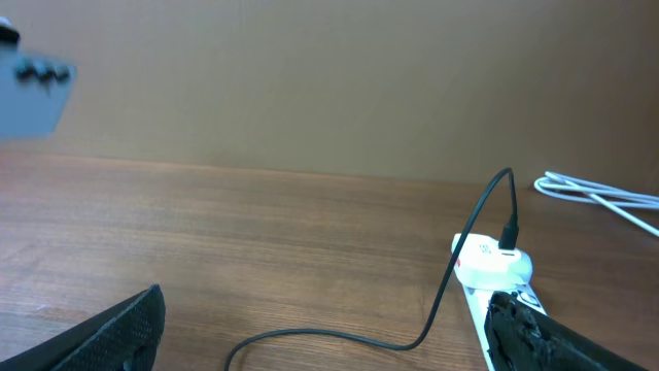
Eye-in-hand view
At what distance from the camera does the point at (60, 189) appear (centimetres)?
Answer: 55.9
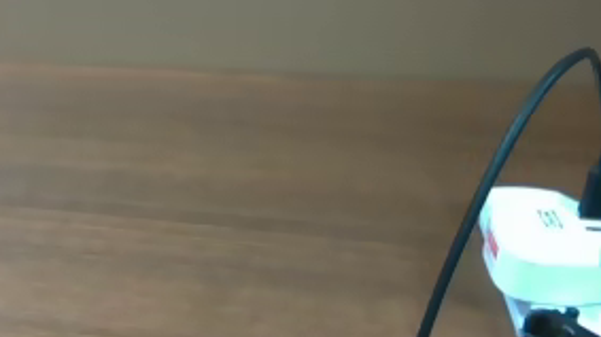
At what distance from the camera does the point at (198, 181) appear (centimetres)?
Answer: 47.5
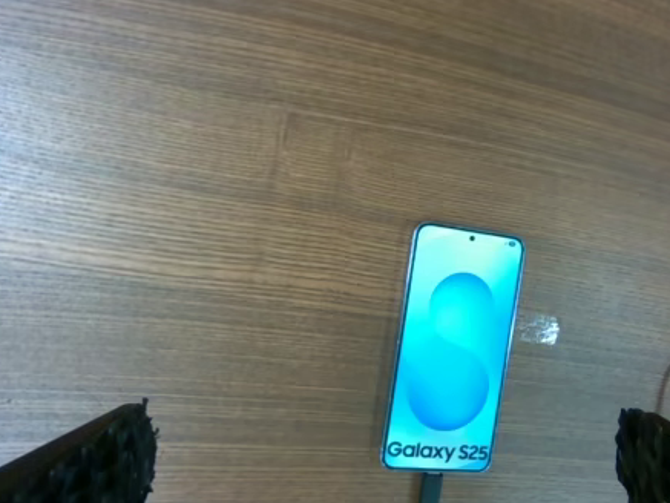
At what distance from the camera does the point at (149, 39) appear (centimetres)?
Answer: 26.6
